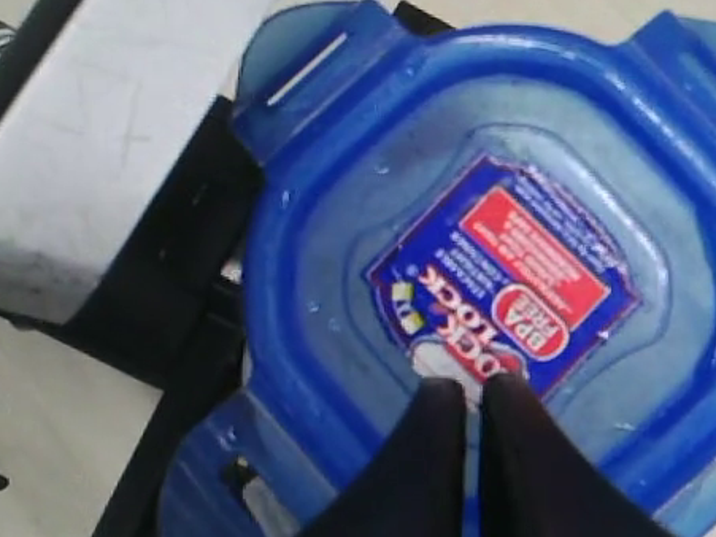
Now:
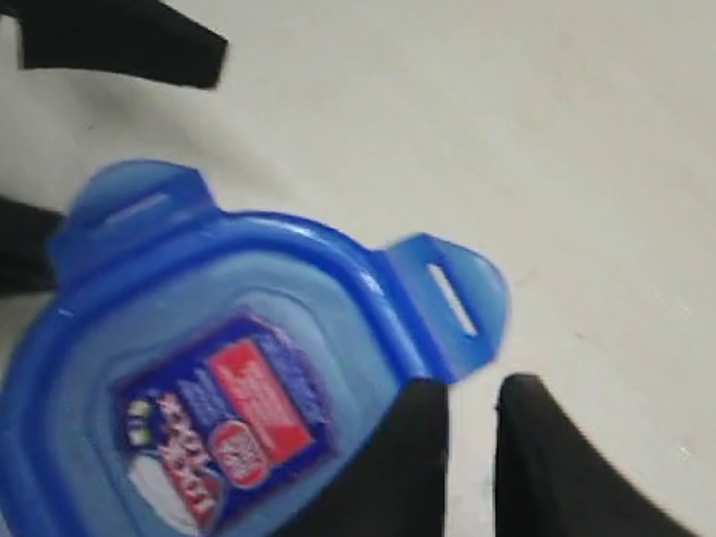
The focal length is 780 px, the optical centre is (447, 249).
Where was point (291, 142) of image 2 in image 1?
hidden
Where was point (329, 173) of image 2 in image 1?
hidden
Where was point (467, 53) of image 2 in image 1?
out of view
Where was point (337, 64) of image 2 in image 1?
out of view
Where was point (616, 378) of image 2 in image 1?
out of view
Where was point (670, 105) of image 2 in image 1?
out of view
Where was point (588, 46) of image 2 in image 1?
out of view
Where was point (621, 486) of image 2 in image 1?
on the gripper
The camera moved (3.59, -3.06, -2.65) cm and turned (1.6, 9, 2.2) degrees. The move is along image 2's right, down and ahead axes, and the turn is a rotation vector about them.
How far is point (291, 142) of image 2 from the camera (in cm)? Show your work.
Same point in image 1: hidden, so can't triangulate
Estimated depth: about 36.6 cm
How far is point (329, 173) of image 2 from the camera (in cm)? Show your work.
Same point in image 1: hidden, so can't triangulate
Estimated depth: about 36.4 cm
